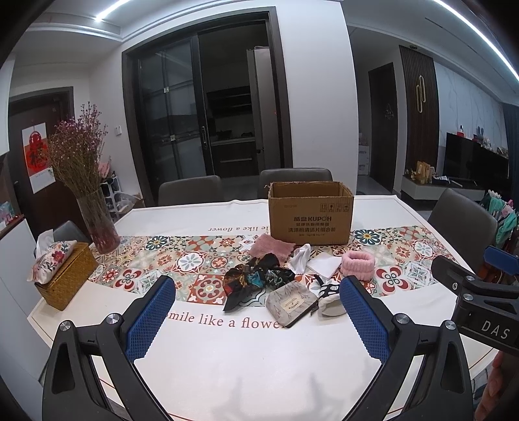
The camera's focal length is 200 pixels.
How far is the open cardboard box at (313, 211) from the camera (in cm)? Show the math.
Actual size ≈ 23.2 cm
Edge pixels: (268, 211), (353, 211)
Size in pixels = 353 − 268 = 85 px
Depth = focal length × actual size ÷ size in pixels = 200 × 23.2 ÷ 85 = 54.6 cm
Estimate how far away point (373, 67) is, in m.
2.31
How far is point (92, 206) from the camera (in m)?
0.56
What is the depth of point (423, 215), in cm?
193.5
